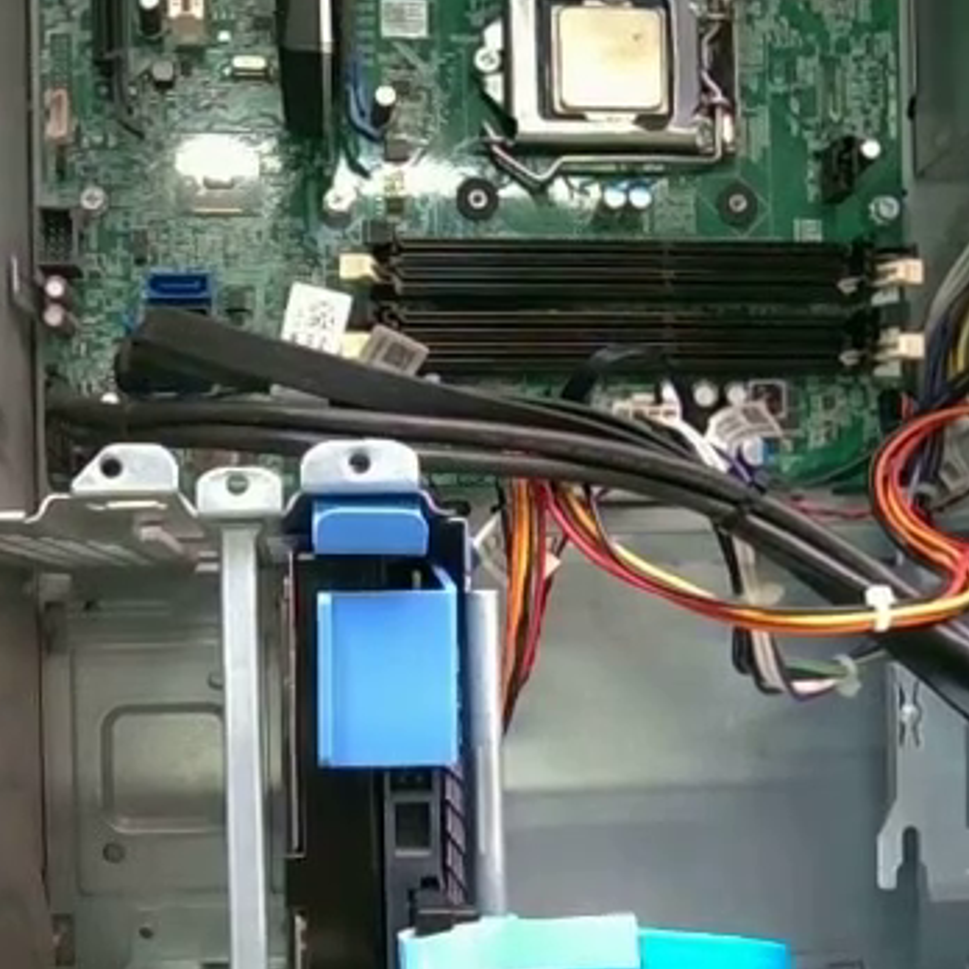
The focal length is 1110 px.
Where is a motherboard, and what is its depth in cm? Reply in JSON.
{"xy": [524, 162], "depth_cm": 30.6}
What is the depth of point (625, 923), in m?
0.16
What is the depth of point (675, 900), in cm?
32.6
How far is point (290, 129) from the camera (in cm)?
27.6
